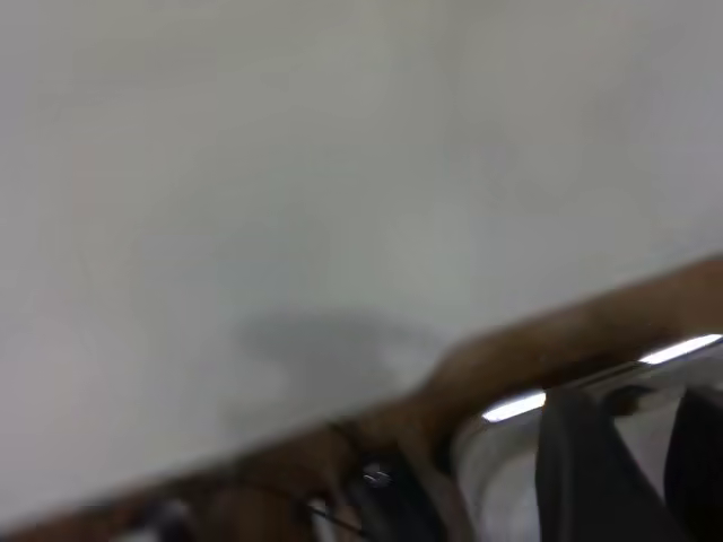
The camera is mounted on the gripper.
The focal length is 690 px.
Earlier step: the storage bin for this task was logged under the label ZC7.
Give me the range from the camera to the point located at (513, 407). [meters] Digits only.
0.506
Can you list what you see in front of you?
Pale wall-like expanse, brown surface, shiny rounded metallic-looking object, dark object, thin dark cable, dark gripper fingers
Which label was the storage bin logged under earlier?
The storage bin was logged under the label ZC7.
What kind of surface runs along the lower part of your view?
A brown, wood-like surface
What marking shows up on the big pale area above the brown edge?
A faint, blurry grey shadow
